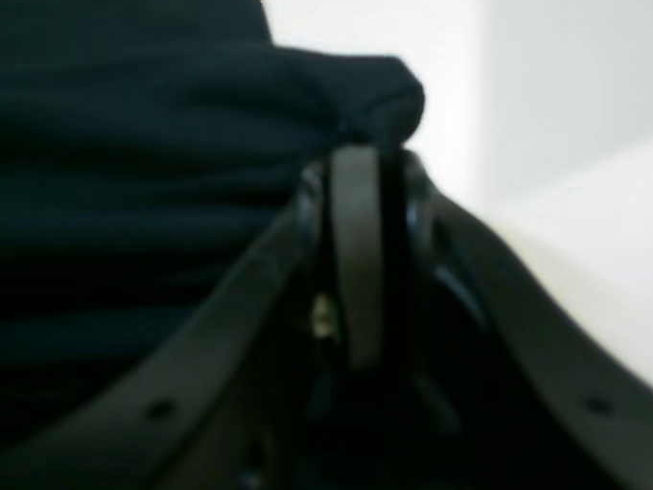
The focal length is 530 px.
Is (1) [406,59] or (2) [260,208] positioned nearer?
(2) [260,208]

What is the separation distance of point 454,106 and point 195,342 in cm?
15.2

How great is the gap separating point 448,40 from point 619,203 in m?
0.09

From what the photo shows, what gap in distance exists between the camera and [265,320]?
76 millimetres

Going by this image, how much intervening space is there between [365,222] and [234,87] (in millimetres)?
83

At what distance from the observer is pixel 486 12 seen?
20.3 cm

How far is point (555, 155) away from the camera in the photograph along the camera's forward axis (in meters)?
0.19

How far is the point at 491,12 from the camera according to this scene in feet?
0.67

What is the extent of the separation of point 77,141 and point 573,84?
17.6 centimetres

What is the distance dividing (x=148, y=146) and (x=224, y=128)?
22mm

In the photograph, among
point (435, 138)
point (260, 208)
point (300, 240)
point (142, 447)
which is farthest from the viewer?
point (435, 138)

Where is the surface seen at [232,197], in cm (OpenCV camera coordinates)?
(-2.6, -1.4, 15.5)

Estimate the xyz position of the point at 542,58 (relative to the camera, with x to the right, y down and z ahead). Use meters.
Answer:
(0.086, -0.074, 0.199)

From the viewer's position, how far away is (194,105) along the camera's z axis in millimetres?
162

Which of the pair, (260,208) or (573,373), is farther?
(260,208)

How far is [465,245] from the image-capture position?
0.09 meters

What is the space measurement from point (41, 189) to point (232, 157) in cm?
5.2

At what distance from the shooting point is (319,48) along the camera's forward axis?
7.74 inches

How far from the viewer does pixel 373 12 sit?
201mm

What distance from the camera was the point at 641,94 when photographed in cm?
19.8

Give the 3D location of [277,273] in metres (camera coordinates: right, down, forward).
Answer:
(-0.007, 0.004, 0.086)

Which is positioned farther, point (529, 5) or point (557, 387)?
point (529, 5)

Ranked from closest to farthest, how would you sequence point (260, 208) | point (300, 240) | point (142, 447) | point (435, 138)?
point (142, 447)
point (300, 240)
point (260, 208)
point (435, 138)
